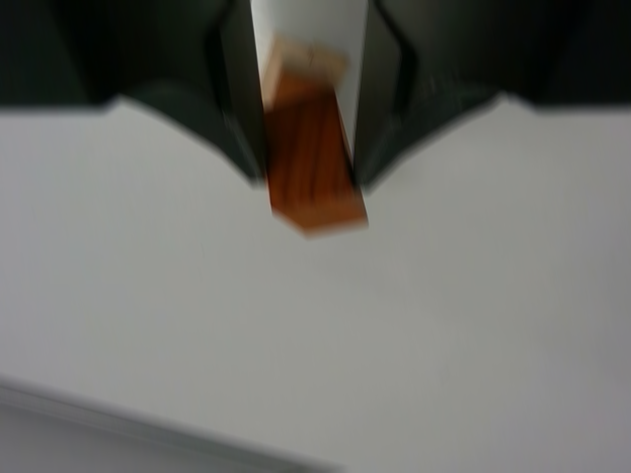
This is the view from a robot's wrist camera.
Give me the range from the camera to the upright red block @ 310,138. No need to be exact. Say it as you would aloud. fourteen centimetres
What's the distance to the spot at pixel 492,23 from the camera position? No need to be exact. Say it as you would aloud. five centimetres
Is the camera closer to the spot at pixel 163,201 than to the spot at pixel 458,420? yes
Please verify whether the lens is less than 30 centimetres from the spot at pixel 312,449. no
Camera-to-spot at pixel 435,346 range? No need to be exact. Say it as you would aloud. thirty-eight centimetres
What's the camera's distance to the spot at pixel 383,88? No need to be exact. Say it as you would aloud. nine centimetres
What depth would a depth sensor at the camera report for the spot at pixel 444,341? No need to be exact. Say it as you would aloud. thirty-eight centimetres
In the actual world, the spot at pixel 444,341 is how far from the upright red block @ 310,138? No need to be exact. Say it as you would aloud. thirty centimetres
